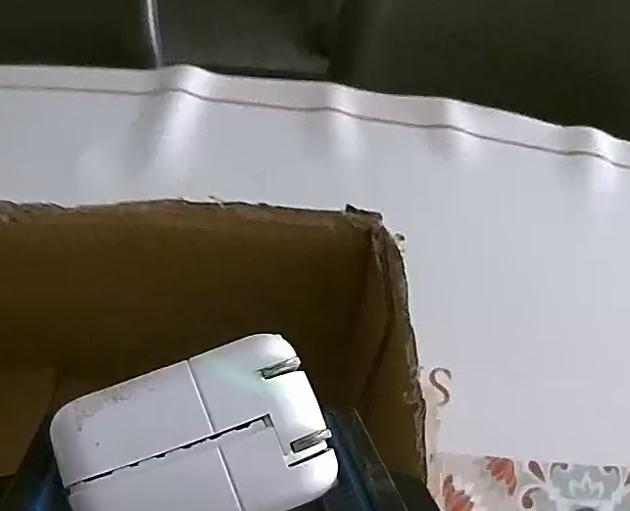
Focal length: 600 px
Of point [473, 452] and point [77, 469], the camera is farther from point [473, 452].
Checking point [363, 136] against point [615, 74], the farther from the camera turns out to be point [615, 74].
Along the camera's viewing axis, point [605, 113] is 0.617 m out.
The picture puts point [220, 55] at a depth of 1.655 m.
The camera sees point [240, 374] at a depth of 0.092 m.
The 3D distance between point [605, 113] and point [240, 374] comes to 0.652 m.
